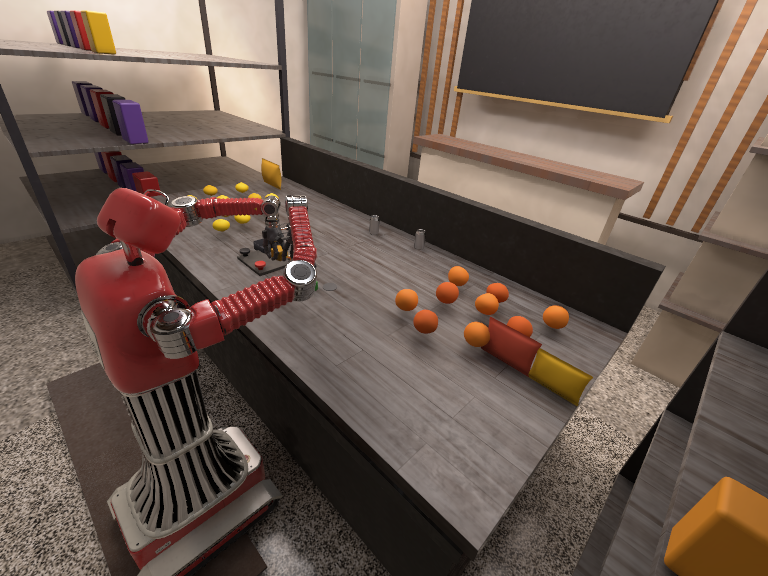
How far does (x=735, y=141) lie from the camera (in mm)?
2750

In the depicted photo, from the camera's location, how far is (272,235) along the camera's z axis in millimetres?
1562

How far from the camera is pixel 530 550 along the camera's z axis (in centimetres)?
164.7

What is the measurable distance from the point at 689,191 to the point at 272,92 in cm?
459.7

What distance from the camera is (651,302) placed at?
3.490 m

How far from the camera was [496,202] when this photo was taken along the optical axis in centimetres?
345.5

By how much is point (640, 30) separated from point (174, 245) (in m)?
3.541

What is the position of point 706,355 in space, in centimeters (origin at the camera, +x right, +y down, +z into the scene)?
(129.7, 27.1, 147.8)

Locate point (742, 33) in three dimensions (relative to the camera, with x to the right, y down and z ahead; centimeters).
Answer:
(249.2, -176.9, 255.5)

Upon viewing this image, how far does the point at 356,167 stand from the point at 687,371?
2.727 meters

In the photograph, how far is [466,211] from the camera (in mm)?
2146

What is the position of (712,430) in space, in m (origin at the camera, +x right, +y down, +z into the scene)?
(0.892, 0.387, 0.998)

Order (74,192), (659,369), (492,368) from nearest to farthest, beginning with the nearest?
(492,368) < (659,369) < (74,192)

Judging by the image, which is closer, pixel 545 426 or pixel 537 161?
pixel 545 426

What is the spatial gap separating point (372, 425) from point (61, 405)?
1.972 metres

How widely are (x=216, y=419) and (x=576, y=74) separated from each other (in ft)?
12.196

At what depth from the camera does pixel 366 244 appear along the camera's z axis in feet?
7.644

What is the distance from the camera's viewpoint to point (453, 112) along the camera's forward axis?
14.015 feet

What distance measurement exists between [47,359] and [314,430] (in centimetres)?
200.8

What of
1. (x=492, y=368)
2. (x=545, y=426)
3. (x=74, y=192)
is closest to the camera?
(x=545, y=426)

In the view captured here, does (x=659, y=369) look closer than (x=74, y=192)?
Yes

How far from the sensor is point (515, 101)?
375.2 cm

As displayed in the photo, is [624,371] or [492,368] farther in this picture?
[624,371]
